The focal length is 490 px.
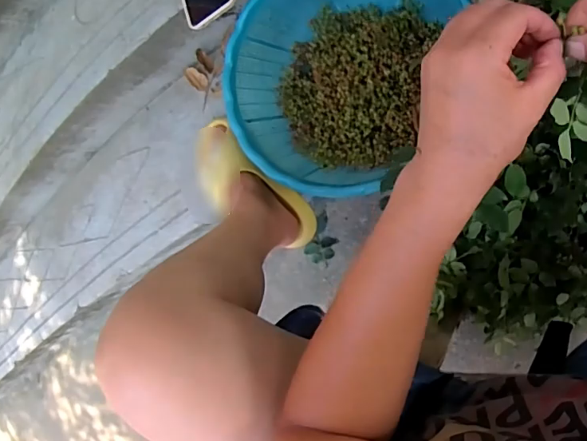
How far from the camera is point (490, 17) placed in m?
0.243

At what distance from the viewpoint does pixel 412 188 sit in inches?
11.25

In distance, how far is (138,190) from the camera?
95.9cm

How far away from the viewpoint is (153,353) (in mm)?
335

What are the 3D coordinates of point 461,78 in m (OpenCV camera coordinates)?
(0.083, -0.078, 0.244)

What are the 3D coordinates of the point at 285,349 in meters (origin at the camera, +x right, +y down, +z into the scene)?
(-0.009, 0.108, 0.414)

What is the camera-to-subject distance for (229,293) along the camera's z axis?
437 mm

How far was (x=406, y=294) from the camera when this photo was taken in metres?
0.304

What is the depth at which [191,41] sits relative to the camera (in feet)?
2.625

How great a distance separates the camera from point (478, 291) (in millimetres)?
714

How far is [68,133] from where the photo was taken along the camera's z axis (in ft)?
2.846

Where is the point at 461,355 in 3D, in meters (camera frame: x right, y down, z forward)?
(0.298, 0.240, 0.818)
